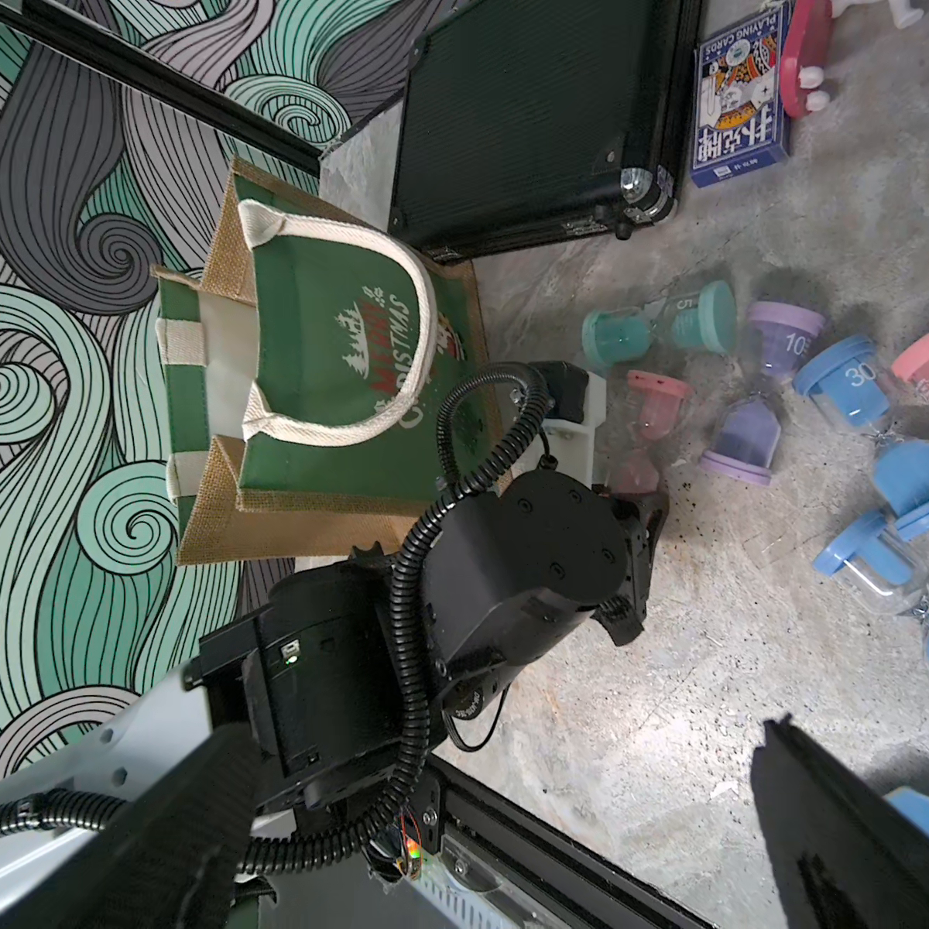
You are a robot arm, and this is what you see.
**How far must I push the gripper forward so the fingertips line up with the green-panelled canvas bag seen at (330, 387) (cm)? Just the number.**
29.0

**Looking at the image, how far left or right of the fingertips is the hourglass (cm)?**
right by 11.9

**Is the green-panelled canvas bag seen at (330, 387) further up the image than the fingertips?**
yes

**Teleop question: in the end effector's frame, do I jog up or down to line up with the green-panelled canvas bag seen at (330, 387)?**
down

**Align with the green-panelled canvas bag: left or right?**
left

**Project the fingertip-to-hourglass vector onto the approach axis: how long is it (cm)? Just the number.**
31.1

